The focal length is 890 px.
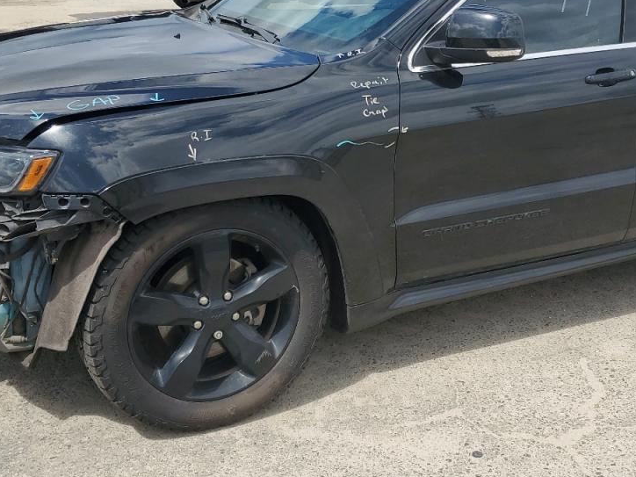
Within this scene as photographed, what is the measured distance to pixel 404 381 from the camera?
360 centimetres

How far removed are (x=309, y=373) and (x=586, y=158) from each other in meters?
1.44

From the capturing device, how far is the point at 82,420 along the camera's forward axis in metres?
3.29

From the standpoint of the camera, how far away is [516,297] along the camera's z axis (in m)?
4.39

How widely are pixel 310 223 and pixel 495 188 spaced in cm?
76

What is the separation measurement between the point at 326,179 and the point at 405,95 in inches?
17.5

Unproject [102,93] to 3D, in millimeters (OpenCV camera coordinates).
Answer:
(-689, -466, 2876)

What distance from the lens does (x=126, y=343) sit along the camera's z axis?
296 cm

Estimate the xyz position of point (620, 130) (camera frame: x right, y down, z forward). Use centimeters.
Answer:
(127, -45, 365)

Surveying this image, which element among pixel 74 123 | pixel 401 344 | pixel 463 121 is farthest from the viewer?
pixel 401 344

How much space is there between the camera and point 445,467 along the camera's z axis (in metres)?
3.05

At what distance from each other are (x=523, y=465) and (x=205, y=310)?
1.20 meters

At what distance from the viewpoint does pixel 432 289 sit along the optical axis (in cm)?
350

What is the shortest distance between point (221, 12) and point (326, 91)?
1.20 m

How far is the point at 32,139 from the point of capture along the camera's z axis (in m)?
2.79

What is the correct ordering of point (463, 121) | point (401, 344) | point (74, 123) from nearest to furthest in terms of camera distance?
point (74, 123)
point (463, 121)
point (401, 344)

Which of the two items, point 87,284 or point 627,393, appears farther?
point 627,393

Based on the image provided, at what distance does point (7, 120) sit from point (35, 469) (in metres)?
1.13

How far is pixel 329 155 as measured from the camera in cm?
308

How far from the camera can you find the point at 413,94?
10.5ft

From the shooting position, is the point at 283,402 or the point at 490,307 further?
the point at 490,307

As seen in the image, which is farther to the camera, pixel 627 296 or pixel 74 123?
pixel 627 296

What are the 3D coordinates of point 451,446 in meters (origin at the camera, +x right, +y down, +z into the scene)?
(0.47, 0.73, 3.16)
